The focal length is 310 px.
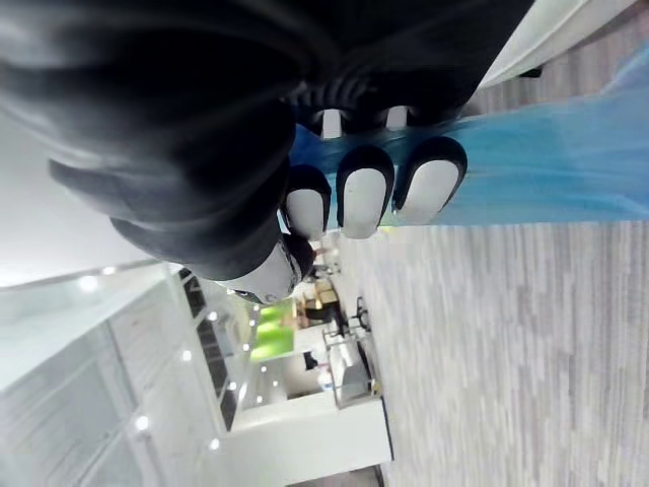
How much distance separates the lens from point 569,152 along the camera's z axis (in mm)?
97

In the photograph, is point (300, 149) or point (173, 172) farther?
point (300, 149)

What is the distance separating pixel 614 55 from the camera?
2.116ft

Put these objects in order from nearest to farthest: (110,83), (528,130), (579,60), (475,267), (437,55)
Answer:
(110,83) < (437,55) < (528,130) < (579,60) < (475,267)

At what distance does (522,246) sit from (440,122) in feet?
3.868

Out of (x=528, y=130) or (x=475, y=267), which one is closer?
(x=528, y=130)

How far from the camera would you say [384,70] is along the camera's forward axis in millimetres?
71

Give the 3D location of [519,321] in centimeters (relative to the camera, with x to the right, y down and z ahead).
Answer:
(76.9, 25.2, 115.8)

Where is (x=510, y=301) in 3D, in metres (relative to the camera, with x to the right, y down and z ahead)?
(0.752, 0.183, 1.186)

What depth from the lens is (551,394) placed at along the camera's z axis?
1.059 metres

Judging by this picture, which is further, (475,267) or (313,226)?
(475,267)

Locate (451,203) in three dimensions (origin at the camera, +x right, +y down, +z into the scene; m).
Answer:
(0.051, -0.019, 0.116)

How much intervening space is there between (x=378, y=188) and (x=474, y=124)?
0.036 metres

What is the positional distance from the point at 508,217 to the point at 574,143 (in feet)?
0.099

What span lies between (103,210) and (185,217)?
0.59 inches

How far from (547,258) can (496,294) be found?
1.128ft

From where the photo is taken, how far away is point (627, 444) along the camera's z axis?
78.6 cm

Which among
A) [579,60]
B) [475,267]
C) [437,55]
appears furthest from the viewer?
[475,267]

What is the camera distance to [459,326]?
1652 mm

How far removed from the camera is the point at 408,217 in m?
0.116

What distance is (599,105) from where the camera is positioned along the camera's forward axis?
3.45 inches

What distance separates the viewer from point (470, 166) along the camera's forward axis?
106 millimetres

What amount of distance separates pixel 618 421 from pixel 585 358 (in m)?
0.171
